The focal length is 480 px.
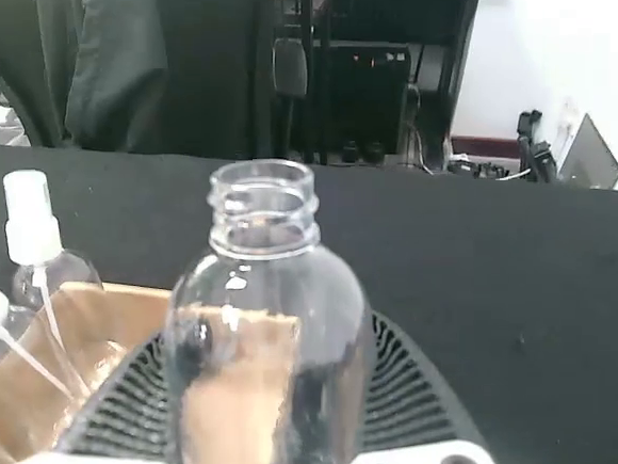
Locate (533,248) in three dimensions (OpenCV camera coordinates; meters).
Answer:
(0.162, 0.012, 0.356)

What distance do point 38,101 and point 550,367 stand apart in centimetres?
70.3

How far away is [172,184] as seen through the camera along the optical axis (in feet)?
1.392

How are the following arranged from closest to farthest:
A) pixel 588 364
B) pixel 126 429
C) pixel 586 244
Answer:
pixel 126 429 < pixel 588 364 < pixel 586 244

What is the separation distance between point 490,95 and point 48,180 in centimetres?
99.6

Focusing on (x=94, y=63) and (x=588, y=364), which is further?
(x=94, y=63)

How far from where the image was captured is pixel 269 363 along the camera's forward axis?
0.318 ft

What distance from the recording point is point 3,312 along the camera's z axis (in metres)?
0.211

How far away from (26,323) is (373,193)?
27.2cm

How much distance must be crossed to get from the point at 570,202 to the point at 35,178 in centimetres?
37.2

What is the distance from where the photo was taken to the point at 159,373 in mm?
99

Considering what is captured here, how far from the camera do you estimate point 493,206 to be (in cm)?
38.9

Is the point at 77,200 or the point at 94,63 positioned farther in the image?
the point at 94,63

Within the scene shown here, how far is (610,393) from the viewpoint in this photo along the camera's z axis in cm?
27.7

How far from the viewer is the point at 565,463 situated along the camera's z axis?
251 mm

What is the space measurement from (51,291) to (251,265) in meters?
0.194

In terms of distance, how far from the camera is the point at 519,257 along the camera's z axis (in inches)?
13.76

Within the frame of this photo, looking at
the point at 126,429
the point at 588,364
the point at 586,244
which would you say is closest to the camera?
the point at 126,429

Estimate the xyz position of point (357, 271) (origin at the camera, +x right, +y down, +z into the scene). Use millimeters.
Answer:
(35, 28, 345)

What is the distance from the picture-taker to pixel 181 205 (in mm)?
403

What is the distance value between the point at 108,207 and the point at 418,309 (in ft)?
0.870

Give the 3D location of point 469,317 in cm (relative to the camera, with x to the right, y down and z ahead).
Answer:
(10.3, 5.5, 31.5)

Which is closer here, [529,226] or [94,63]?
[529,226]
